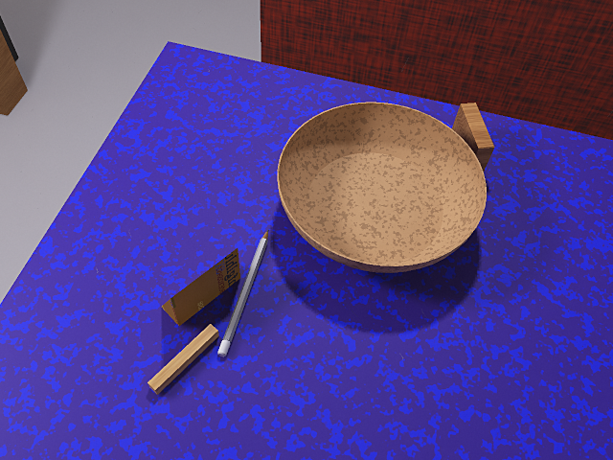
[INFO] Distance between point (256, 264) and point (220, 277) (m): 0.040 metres
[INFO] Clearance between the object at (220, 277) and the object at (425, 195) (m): 0.051 metres
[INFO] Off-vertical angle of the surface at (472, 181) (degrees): 23°
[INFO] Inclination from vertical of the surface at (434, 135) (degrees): 23°
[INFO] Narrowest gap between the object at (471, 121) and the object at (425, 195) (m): 0.015 metres
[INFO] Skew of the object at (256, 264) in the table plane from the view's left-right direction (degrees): 75°
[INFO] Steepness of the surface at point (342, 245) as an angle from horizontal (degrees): 1°
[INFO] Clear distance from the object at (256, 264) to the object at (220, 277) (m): 0.005 metres
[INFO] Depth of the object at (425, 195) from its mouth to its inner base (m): 0.040 metres
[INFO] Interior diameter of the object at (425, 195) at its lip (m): 0.175 metres
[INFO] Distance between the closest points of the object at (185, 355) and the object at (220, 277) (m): 0.020 metres
